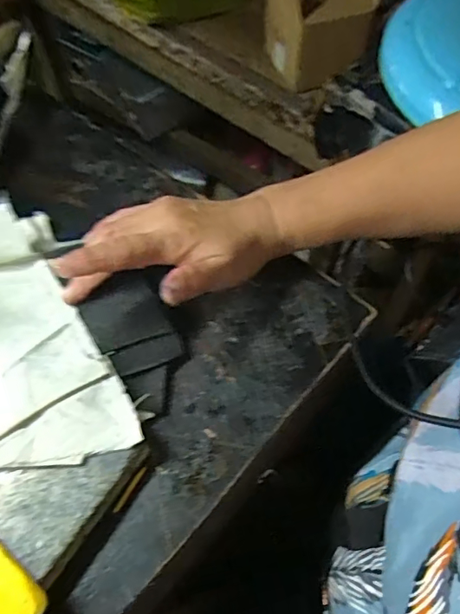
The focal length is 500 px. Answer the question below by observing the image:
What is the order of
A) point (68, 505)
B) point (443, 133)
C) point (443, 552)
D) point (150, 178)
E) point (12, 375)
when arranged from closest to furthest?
point (443, 552), point (68, 505), point (12, 375), point (443, 133), point (150, 178)

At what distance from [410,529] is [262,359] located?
156mm

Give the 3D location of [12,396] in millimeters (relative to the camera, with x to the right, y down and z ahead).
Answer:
(-139, 62, 326)

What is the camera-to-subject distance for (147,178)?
0.471 meters

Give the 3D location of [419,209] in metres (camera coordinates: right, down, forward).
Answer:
(0.138, -0.064, 0.378)

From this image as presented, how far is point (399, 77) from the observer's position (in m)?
0.673

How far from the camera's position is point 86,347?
35.0 centimetres

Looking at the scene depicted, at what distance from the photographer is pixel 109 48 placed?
4.038 feet

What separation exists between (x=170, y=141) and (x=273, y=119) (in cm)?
39.6

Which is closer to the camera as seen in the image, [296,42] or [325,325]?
[325,325]

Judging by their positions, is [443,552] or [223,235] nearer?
[443,552]

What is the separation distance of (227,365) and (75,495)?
0.136 meters

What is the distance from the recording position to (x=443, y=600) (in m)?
0.194

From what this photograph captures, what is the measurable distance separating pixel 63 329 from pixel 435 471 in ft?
0.869

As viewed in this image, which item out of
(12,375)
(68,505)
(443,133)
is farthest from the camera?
(443,133)

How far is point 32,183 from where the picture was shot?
466mm

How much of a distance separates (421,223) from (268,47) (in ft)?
2.412

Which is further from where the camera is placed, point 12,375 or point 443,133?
point 443,133

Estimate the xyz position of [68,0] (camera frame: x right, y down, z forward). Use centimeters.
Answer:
(-31.8, -58.3, 123.1)

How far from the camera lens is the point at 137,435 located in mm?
308

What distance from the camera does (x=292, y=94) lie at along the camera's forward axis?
3.251 feet

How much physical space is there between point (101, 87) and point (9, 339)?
1.138 metres

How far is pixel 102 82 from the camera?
1.351 m
